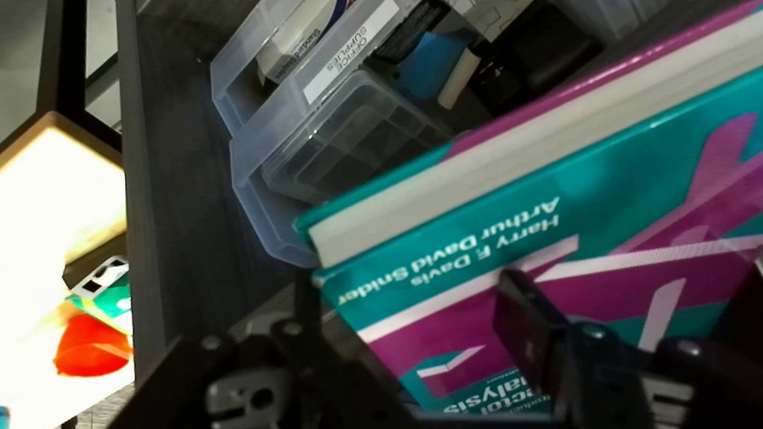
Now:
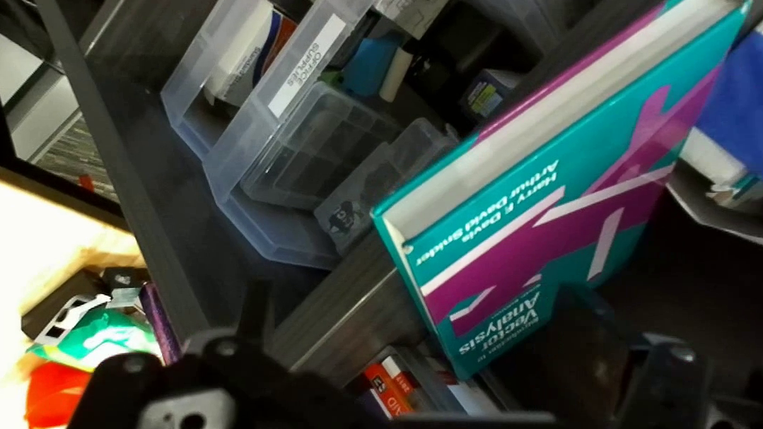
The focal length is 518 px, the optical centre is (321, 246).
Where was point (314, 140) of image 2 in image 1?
[346, 136]
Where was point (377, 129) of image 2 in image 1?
[427, 137]
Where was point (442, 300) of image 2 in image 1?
[399, 351]
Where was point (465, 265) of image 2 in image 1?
[425, 314]
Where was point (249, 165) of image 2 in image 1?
[272, 151]
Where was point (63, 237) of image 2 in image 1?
[112, 196]
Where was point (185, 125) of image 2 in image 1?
[227, 100]
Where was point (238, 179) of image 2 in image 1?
[259, 164]
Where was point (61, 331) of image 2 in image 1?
[98, 287]
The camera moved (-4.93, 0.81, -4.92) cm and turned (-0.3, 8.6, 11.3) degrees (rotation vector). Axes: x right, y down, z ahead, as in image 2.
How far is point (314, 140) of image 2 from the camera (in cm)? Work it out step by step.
Match in image 1: (346, 136)
Lens distortion: small
Without the rotation = (346, 136) rotated by (0.3, -8.6, -11.3) degrees = (246, 137)
Disparity in x = 246 - 314 = -68 px
Pixels from centre = 246 - 321 = -75 px
Depth = (focal length * move right - pixels from centre * move ahead) / disparity = (518 * (-4.93) - (-75) * (-4.92)) / (-68) = (-2553.74 - 369) / (-68) = -2922.74 / (-68) = 43.0 cm
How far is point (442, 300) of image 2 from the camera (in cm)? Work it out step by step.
Match in image 1: (399, 351)
Lens distortion: small
Without the rotation = (399, 351) rotated by (0.3, -8.6, -11.3) degrees = (340, 337)
Disparity in x = 340 - 442 = -102 px
Pixels from centre = 340 - 321 = 19 px
Depth = (focal length * move right - pixels from centre * move ahead) / disparity = (518 * (-4.93) - 19 * (-4.92)) / (-102) = (-2553.74 - (-93.48)) / (-102) = -2460.26 / (-102) = 24.1 cm
